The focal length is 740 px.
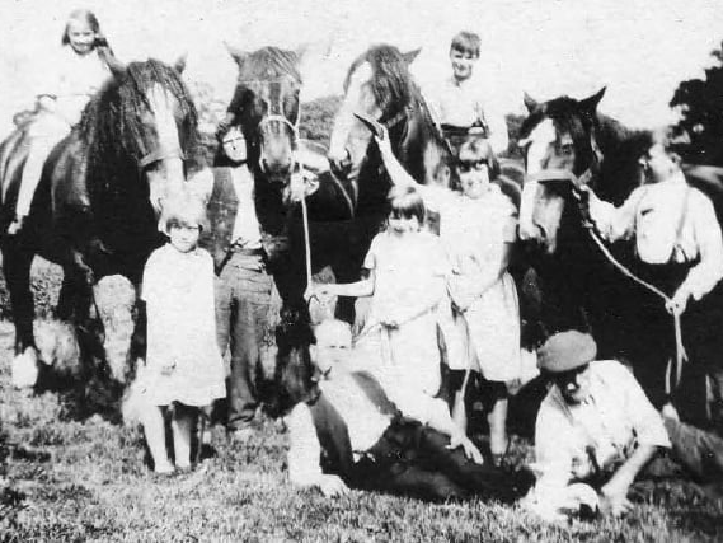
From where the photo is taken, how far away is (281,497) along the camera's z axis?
3969 mm

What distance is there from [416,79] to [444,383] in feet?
5.88

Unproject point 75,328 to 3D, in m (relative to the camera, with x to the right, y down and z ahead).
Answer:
(-1.81, 0.36, 4.62)

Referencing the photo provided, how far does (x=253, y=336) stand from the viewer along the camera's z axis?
444 cm

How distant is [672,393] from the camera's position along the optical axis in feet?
14.0

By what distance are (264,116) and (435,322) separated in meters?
1.52

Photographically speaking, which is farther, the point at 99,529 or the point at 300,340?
the point at 300,340

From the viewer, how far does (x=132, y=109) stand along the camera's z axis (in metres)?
4.17

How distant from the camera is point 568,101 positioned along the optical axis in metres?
4.22

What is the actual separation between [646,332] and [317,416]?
194 cm

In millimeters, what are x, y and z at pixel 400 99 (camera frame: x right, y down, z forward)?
(227, -993, 4300)

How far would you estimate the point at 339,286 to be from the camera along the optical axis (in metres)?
4.22

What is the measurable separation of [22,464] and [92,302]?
1034 mm

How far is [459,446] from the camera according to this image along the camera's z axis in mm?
3999

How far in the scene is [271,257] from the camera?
176 inches

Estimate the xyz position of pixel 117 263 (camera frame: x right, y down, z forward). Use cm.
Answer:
(-150, -5, 448)

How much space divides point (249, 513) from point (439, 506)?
0.99 meters

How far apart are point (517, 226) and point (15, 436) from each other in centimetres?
324

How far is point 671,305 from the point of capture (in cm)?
424
